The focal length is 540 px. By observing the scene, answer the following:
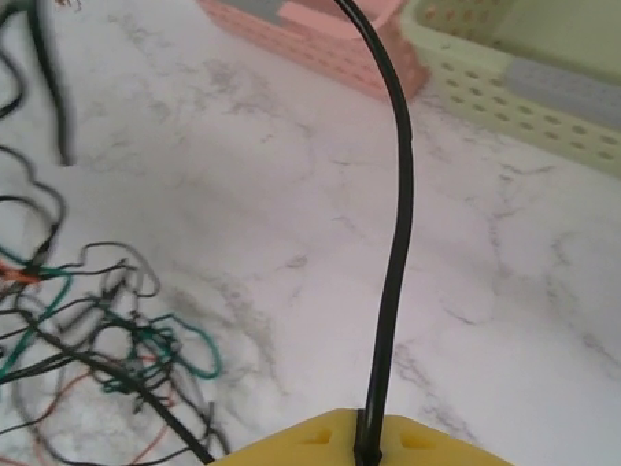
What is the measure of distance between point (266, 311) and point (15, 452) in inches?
7.29

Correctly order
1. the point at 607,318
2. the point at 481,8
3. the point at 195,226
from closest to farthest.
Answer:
1. the point at 607,318
2. the point at 481,8
3. the point at 195,226

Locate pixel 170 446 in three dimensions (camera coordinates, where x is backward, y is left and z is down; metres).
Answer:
(-0.316, 0.079, 0.122)

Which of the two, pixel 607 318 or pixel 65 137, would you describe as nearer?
pixel 607 318

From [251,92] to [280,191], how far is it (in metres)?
0.093

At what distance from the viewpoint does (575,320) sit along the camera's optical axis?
258mm

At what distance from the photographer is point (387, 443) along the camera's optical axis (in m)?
0.078

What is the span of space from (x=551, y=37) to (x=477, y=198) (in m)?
0.116

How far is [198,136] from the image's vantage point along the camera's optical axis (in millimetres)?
409

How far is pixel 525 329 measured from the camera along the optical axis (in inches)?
10.46

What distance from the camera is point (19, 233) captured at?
43.9 cm

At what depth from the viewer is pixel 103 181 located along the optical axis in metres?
0.427

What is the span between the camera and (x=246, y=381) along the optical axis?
1.031 feet

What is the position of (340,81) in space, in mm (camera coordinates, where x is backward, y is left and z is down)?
(-373, -21, -105)

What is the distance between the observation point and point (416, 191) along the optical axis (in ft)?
1.054

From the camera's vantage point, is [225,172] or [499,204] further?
[225,172]

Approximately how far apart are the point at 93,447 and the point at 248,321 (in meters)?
0.120

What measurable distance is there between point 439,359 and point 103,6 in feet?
1.495

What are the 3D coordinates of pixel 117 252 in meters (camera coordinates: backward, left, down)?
(-0.392, 0.134, 0.014)

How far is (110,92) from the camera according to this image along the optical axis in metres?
0.469

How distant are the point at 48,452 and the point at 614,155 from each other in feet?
1.208

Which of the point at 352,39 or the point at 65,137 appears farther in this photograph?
the point at 65,137

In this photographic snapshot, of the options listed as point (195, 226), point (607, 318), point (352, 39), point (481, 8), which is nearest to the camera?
point (607, 318)
